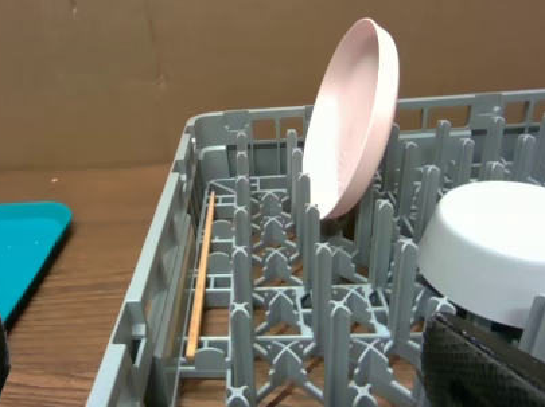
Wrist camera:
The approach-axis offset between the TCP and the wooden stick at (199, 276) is 23 cm.
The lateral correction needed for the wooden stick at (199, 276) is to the left.
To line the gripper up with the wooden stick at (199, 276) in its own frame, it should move 1 cm left and 16 cm down.
